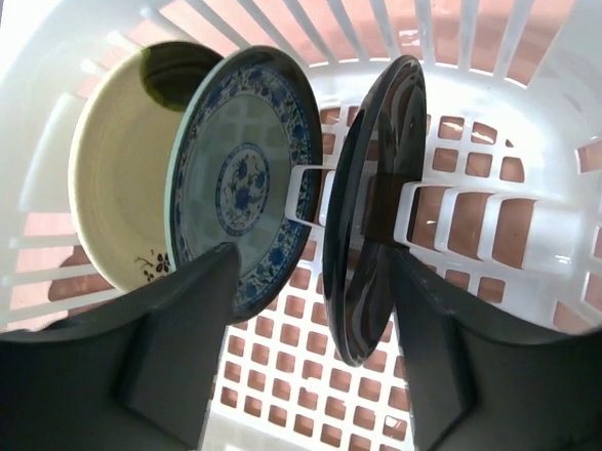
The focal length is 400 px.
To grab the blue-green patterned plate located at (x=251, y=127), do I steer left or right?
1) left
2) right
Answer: 1)
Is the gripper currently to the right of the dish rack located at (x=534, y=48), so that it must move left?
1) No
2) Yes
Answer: 1)
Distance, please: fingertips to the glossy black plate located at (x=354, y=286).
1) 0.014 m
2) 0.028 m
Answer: 2)
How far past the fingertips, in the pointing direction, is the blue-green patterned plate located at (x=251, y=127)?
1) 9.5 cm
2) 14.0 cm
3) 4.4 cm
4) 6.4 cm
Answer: 1)
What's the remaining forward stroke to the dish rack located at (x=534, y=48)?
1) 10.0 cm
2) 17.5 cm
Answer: 1)
